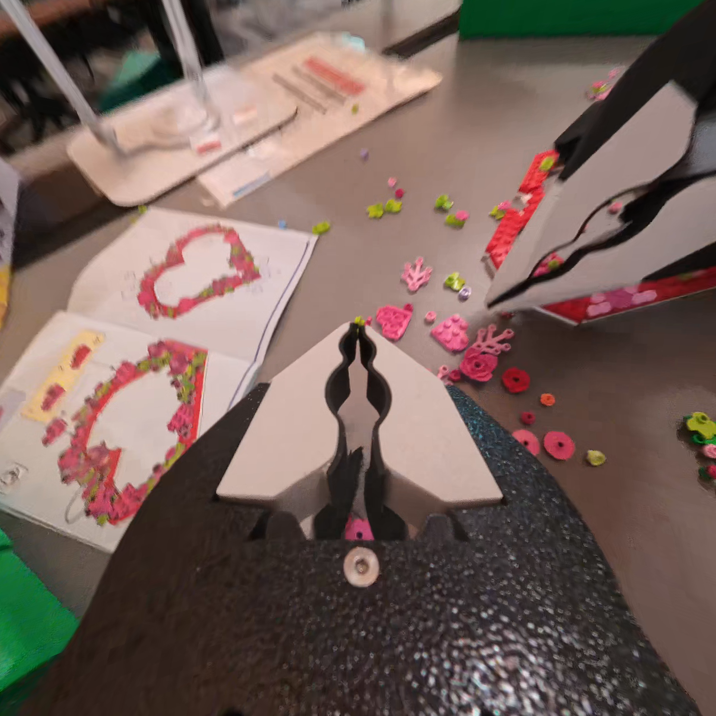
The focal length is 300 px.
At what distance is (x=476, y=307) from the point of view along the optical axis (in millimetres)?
218

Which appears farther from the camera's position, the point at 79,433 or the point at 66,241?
the point at 66,241

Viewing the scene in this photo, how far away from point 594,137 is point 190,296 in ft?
0.829

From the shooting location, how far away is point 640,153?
0.389 feet

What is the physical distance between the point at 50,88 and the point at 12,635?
10.308 ft

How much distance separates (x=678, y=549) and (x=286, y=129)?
456 mm

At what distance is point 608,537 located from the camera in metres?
0.155

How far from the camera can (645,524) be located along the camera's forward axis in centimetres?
15.6

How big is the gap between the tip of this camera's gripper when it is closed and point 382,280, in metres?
0.095

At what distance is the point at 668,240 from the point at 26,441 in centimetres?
36.3

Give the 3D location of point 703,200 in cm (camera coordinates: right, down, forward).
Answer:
(13.5, -6.1, 11.7)

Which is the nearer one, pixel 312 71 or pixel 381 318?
pixel 381 318

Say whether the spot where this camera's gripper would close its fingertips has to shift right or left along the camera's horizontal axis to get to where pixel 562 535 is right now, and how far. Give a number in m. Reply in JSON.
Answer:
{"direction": "right", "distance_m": 0.039}

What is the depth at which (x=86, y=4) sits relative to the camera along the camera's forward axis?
927mm

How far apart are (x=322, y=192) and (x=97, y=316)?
0.214m

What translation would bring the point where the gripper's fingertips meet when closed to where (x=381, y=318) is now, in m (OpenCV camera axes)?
(0.016, -0.013, 0.063)

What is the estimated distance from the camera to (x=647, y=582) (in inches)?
5.75

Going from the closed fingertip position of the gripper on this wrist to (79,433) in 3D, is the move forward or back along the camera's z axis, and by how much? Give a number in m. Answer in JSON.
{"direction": "forward", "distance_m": 0.040}

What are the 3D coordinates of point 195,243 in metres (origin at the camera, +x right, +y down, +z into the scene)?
(-0.140, -0.099, 0.260)

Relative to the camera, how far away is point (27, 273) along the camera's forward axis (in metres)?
0.258

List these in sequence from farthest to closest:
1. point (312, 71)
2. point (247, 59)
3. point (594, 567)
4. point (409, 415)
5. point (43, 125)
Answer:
1. point (43, 125)
2. point (247, 59)
3. point (312, 71)
4. point (409, 415)
5. point (594, 567)

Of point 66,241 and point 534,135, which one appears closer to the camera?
point 66,241

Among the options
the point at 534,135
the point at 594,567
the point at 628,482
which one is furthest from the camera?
the point at 534,135

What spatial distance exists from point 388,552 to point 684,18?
190 mm

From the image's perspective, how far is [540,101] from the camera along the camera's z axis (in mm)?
322

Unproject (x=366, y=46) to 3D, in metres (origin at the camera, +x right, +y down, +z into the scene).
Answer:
(0.011, -0.413, 0.397)

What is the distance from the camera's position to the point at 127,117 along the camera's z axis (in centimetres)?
34.8
